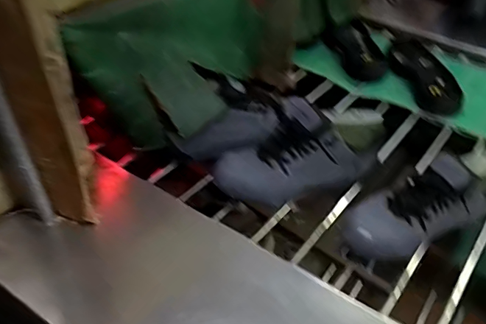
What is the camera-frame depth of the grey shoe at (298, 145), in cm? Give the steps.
Opposite edges: (215, 163), (376, 163)
Actual span across the line of sight ≈ 25.4 cm
Span in pixels = 376 - 215 = 161 px
Focal length ≈ 440 px
Distance = focal length × actual span / span in pixels = 440 × 25.4 / 161 = 69.4 cm
